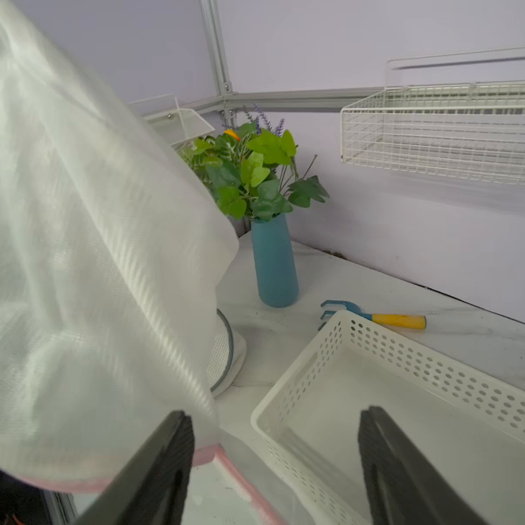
the bag at (39, 250) alignment move from the gripper axis (cm) = 9.9 left and 3.5 up
range to the basket at (447, 364) from gripper tips (cm) = 44.8
the bag at (39, 250) distance along gripper axis (cm) = 4.8
